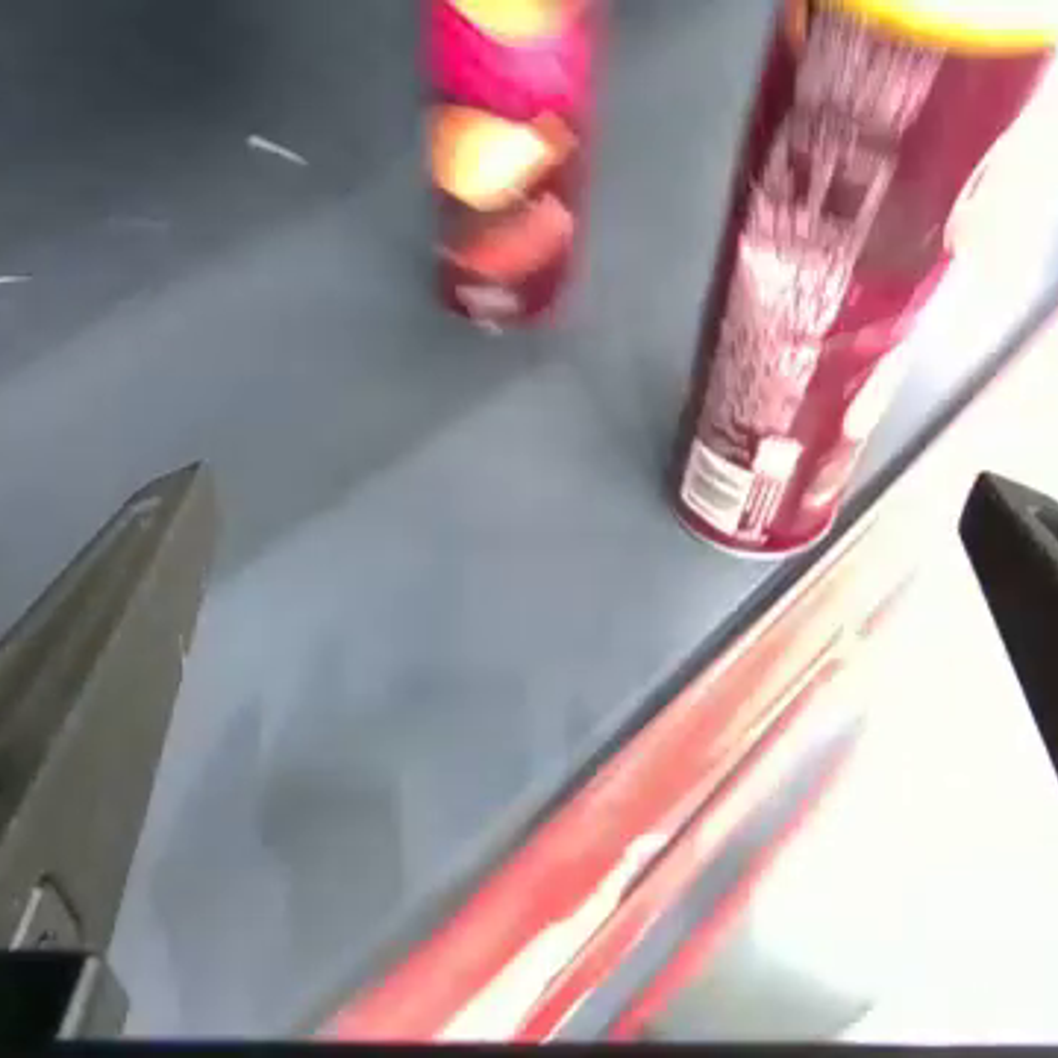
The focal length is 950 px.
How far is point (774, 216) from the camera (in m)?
0.26
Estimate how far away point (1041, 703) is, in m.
0.11
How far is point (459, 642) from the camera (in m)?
0.33
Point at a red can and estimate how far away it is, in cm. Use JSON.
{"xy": [894, 86], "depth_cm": 21.9}
